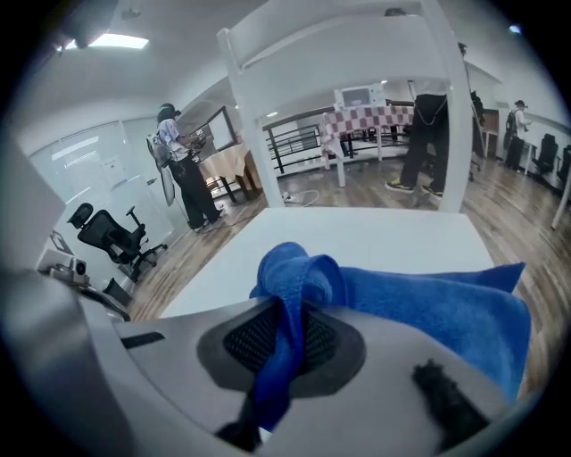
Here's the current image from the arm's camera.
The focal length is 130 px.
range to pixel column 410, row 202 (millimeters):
809
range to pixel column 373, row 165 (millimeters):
1673
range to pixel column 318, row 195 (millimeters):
1336
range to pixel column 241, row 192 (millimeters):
2431
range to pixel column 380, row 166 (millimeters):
1587
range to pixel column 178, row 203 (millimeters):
2153
